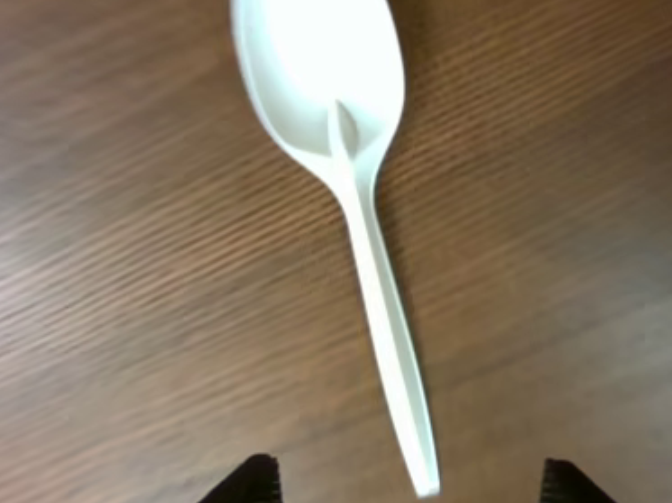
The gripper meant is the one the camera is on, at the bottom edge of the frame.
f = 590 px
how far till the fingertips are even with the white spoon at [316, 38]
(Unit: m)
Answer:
The white spoon at [316, 38] is 0.082 meters ahead.
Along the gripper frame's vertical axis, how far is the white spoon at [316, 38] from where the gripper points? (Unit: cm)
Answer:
Shift 6.3 centimeters up.
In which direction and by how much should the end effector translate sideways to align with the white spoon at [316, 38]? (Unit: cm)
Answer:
2.3 centimeters left, approximately.
